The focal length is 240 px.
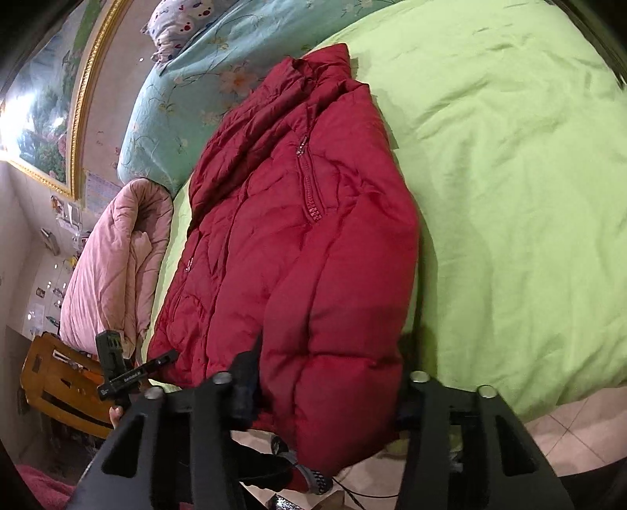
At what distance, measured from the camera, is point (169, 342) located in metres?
0.347

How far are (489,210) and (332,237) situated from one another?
86 millimetres

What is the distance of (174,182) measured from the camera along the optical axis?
2.532ft

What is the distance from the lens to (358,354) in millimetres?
75

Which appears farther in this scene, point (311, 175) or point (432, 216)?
point (311, 175)

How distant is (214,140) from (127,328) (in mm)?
664

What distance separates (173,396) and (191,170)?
34.31 inches

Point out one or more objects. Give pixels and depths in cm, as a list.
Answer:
- open green cover [509, 195]: 9.4 cm
- rolled pink duvet [117, 251]: 62.1 cm
- jacket [297, 234]: 14.8 cm

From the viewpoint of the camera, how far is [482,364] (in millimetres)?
83

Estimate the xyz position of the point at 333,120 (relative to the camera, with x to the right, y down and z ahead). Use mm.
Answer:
(16, -143, 203)

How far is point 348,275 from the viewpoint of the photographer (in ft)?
0.278

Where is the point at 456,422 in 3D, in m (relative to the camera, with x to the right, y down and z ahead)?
(0.050, 0.055, 0.063)

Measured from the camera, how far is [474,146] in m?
0.118

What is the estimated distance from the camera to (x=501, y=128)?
104 millimetres

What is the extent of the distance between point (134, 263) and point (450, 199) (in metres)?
0.915

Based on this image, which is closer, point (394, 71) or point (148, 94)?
point (394, 71)

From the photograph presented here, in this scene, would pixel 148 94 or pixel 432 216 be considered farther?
pixel 148 94

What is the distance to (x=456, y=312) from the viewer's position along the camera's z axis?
0.099 m
